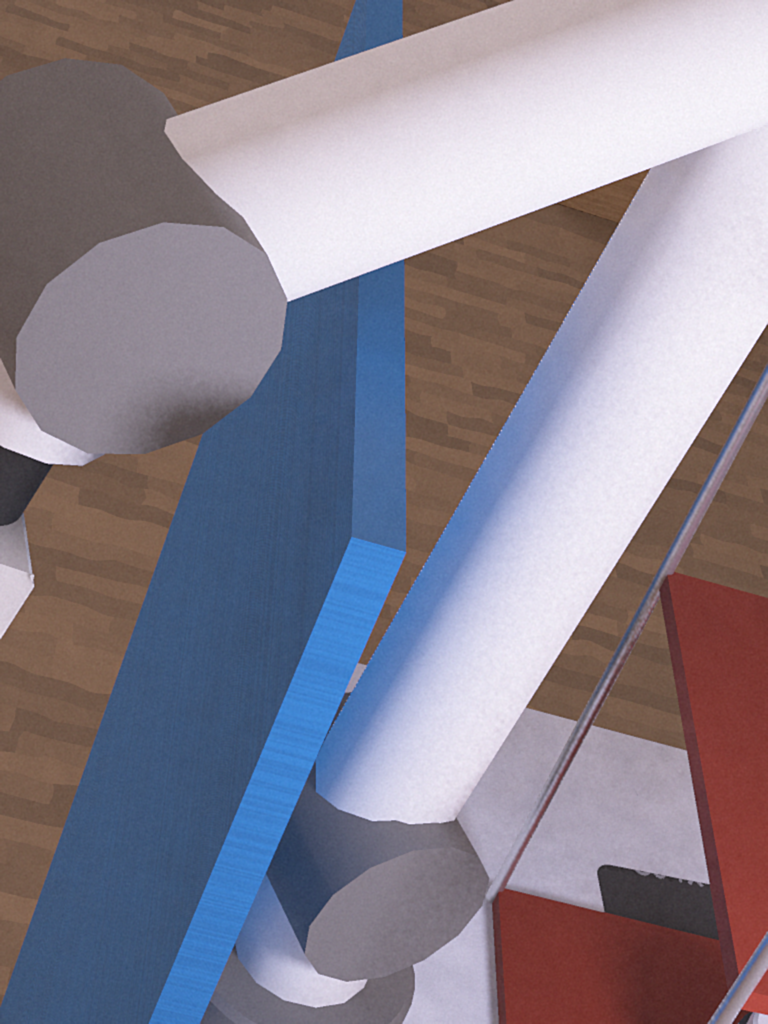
How much further from the camera does the point at (311,53) appear to be than the point at (4,794)?
=> Roughly 1.8 m
Between the point at (500,355) and the point at (654,1001), which is nearer the lens?
=> The point at (654,1001)
What's the depth of the point at (584,911) in this frame?
=> Roughly 1.3 m
So how much further back is the point at (576,221) than the point at (20,691), then?
=> Roughly 1.5 m
Straight-line distance, the point at (311,53) to the point at (500,355)?
=> Roughly 1.0 m
In the actual world, the point at (576,221) is how far from the point at (20,691)?
=> Roughly 1.8 m
